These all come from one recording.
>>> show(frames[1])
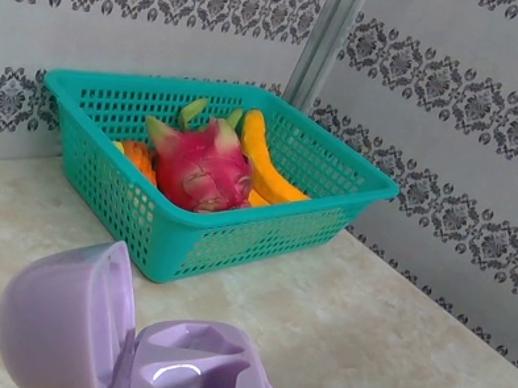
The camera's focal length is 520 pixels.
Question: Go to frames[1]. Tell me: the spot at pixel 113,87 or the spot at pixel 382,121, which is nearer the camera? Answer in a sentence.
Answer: The spot at pixel 113,87 is nearer the lens.

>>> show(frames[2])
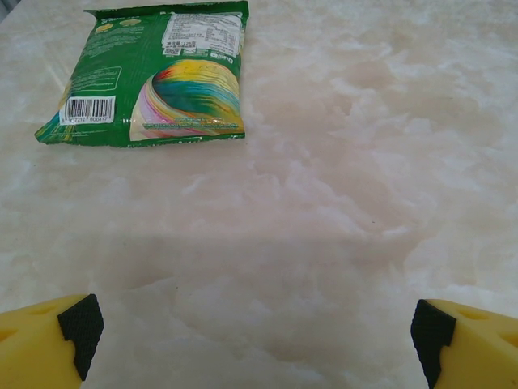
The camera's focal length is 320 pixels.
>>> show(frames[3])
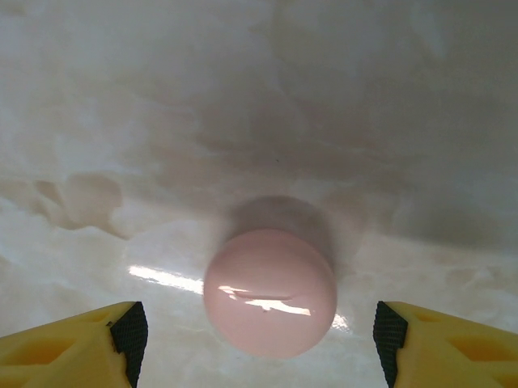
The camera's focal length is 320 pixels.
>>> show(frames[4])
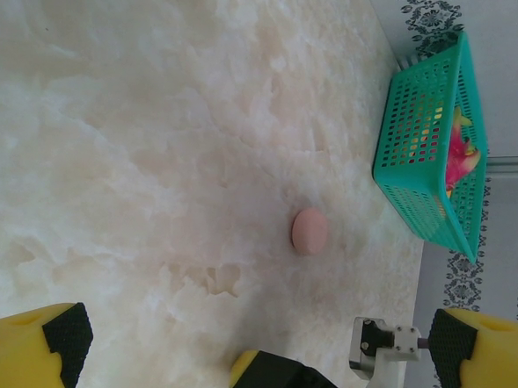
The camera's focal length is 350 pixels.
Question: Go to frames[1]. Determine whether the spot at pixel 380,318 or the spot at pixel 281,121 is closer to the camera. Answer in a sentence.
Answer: The spot at pixel 380,318 is nearer the lens.

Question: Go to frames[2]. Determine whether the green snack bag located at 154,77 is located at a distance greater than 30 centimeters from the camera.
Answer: no

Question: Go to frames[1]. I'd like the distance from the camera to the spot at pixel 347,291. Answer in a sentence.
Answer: The camera is 59.9 centimeters from the spot at pixel 347,291.

